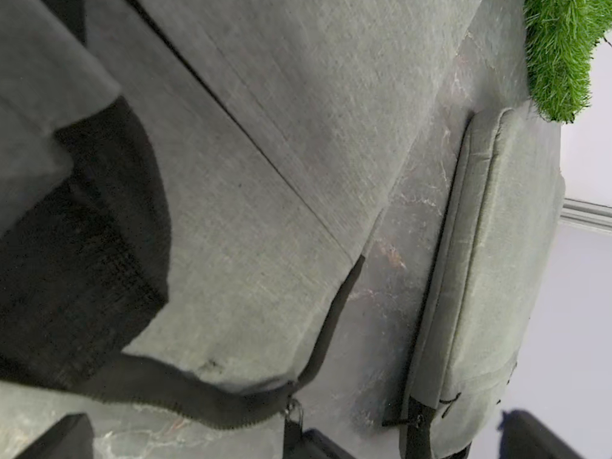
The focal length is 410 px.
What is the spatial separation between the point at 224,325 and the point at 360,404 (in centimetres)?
21.8

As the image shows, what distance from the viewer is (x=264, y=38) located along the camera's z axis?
0.384 ft

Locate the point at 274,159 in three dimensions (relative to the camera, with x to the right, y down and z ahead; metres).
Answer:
(-0.011, -0.022, 0.135)

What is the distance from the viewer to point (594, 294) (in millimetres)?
774

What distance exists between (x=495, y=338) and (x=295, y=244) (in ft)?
1.027

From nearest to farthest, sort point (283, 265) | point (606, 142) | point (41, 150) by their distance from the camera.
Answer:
point (41, 150) < point (283, 265) < point (606, 142)

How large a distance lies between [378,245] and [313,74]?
0.538ft

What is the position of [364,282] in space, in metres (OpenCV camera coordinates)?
(0.038, 0.033, 0.278)

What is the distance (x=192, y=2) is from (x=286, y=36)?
0.034m

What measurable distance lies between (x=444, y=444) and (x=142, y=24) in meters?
0.392

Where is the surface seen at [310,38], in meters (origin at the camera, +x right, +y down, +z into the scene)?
(0.001, -0.058, 0.130)

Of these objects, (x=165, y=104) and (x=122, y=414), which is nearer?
(x=165, y=104)

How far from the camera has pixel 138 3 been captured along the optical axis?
3.48 inches

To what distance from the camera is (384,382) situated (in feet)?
1.129

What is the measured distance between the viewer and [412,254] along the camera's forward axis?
1.075ft

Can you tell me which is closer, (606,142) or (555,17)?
(555,17)

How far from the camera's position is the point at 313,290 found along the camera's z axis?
0.557ft

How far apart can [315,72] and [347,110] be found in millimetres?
23

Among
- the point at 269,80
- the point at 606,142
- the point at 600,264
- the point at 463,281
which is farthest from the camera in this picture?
the point at 600,264

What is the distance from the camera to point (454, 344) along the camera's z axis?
33.8cm

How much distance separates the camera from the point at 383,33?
0.158 m

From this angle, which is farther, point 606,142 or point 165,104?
point 606,142

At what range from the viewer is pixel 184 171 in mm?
110
